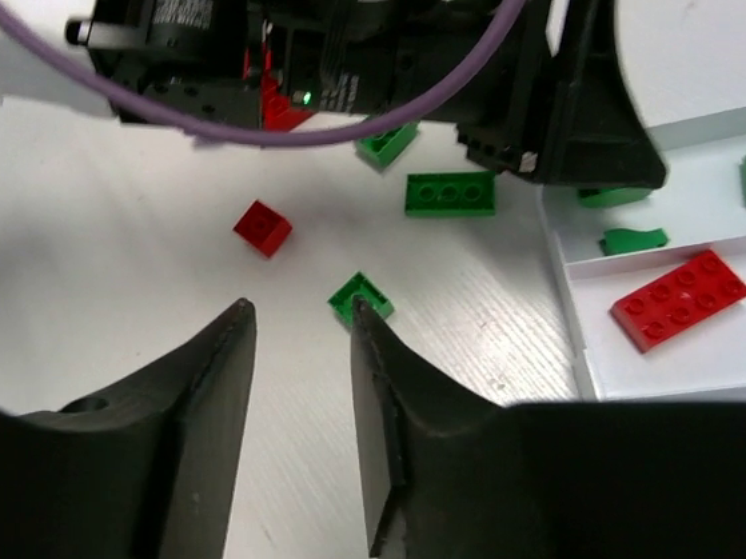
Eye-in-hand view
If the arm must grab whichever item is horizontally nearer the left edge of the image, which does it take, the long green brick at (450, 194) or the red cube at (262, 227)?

the red cube

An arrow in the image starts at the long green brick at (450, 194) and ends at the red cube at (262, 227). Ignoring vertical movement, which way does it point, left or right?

left

